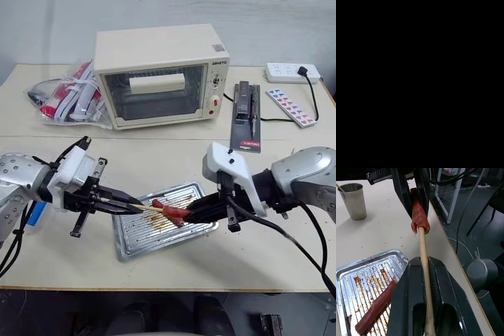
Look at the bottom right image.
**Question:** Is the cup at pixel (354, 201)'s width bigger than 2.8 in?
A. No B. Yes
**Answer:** A

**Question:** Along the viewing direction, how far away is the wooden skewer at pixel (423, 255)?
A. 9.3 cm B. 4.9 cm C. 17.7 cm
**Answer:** A

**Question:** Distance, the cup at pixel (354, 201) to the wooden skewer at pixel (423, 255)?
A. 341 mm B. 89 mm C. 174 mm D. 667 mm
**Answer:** A

